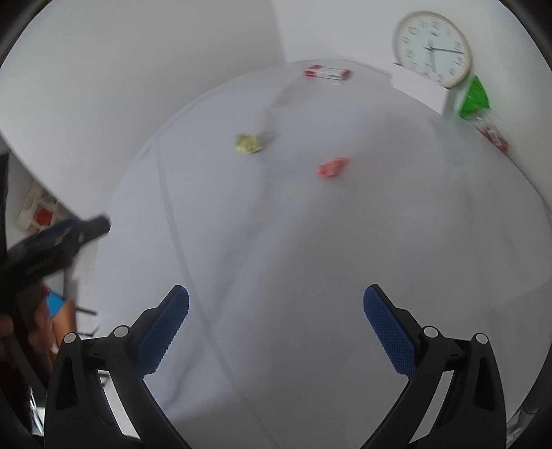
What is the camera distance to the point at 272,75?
633 millimetres

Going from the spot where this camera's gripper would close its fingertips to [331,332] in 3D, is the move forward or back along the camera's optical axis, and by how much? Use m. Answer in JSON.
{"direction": "forward", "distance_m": 0.092}

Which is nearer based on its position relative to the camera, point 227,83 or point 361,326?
point 361,326

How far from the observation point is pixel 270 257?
0.936 ft

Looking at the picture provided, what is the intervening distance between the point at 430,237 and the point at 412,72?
49.5cm

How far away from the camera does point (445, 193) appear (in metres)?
0.28

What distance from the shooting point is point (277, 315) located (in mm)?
244

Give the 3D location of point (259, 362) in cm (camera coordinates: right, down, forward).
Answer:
(-1.9, 16.1, 21.6)

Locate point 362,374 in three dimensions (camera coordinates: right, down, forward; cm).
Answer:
(10.0, 16.8, 18.6)

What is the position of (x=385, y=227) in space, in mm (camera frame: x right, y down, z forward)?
(156, -1, 273)

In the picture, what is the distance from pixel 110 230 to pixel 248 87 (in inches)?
24.00

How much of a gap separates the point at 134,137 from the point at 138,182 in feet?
2.42

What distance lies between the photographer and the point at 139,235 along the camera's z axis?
1.171ft

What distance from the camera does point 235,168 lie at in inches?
15.42

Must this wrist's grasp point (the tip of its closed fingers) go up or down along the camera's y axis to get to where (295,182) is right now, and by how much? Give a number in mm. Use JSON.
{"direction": "up", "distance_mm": 110}

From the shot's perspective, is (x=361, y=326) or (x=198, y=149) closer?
(x=361, y=326)

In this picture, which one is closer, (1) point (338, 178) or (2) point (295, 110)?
(1) point (338, 178)

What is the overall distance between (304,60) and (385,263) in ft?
2.87

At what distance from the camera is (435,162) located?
313mm

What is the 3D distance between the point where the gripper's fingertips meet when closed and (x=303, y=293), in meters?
0.14

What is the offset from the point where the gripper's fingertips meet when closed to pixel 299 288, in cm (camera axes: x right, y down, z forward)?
(2.9, 3.9, 12.7)

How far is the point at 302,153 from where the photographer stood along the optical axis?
37.7cm

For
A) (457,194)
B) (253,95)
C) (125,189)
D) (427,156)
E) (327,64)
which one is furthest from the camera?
(327,64)

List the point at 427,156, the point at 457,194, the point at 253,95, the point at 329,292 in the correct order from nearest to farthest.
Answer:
the point at 329,292, the point at 457,194, the point at 427,156, the point at 253,95

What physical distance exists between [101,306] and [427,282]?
55.1 centimetres

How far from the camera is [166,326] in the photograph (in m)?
0.08

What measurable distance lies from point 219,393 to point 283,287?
0.17 metres
